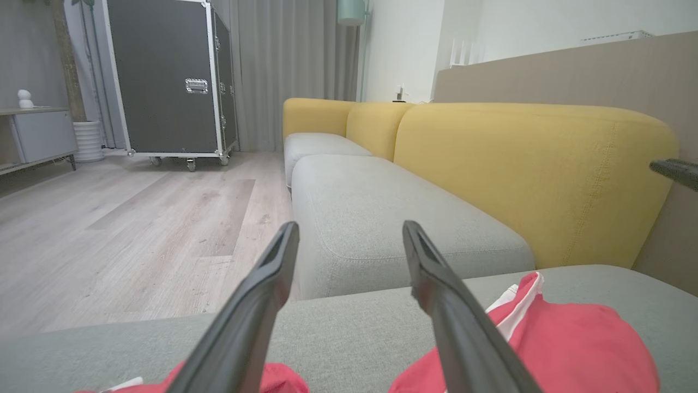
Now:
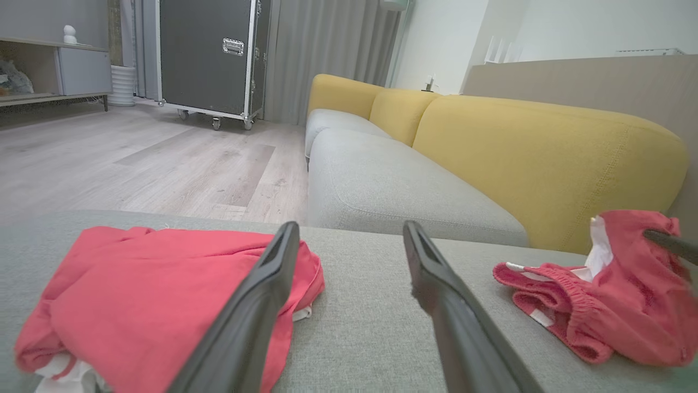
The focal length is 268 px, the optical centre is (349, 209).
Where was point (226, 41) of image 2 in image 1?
[188, 82]
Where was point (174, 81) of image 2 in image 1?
[141, 130]
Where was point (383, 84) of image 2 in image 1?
[354, 98]
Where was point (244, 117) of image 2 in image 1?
[219, 154]
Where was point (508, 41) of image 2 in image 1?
[469, 41]
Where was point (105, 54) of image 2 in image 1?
[65, 113]
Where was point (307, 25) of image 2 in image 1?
[270, 52]
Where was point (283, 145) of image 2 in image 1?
[263, 176]
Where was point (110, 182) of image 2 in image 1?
[83, 253]
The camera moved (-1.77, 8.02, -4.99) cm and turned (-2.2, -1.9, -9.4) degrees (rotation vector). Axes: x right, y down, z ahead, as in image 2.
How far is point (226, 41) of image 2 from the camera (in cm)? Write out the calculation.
In image 1: (188, 82)
Lens distortion: small
With the camera's turn undone = (188, 82) rotated by (2.2, 1.9, 9.4) degrees = (220, 47)
Shift in x = 220 - 226 = -6 px, too small to triangulate
Depth ≈ 205.6 cm
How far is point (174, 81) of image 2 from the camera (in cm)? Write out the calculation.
In image 1: (141, 130)
Lens distortion: small
With the camera's turn undone = (141, 130) rotated by (2.2, 1.9, 9.4) degrees = (168, 89)
Shift in y = 89 - 81 = 8 px, too small to triangulate
Depth ≈ 211.1 cm
